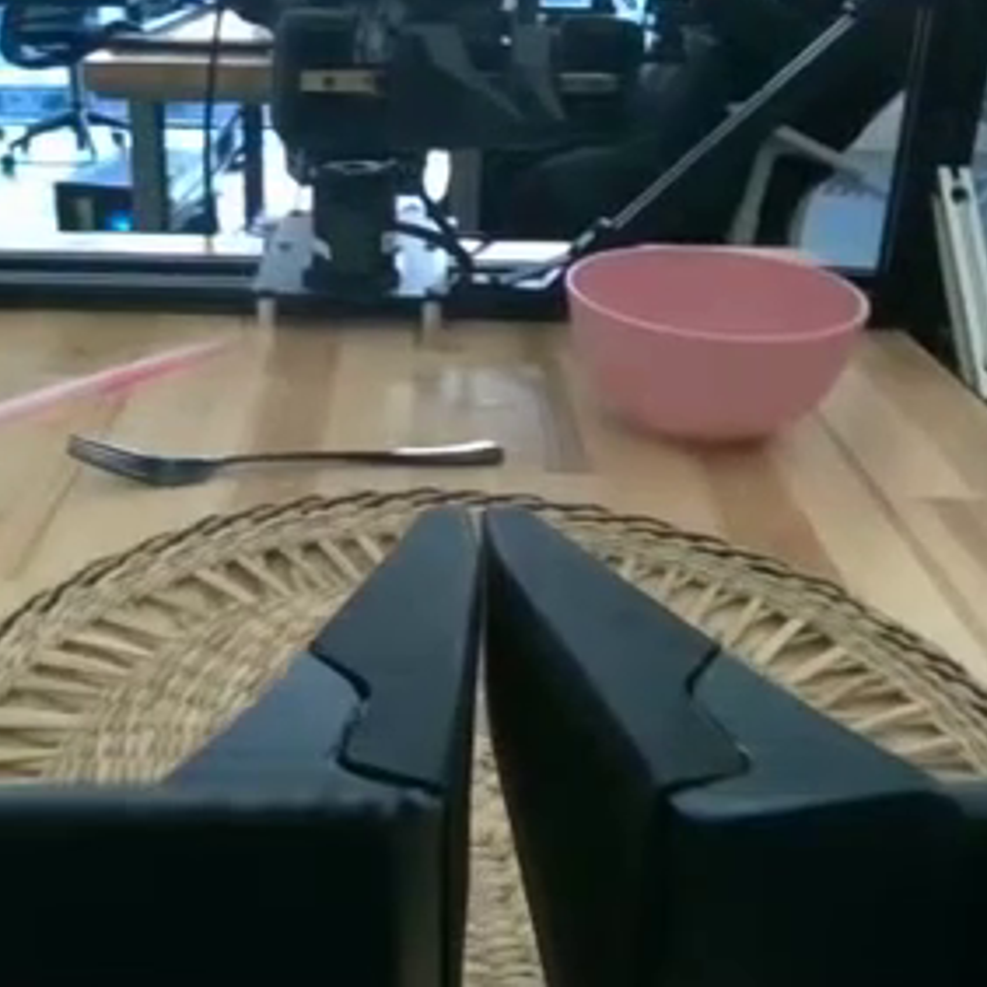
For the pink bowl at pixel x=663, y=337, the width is 131 mm.
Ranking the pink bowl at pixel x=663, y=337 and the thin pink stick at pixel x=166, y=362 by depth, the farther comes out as the thin pink stick.
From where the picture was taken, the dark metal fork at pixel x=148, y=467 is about 543 mm away.
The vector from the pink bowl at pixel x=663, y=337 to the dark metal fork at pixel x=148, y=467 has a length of 253 mm.
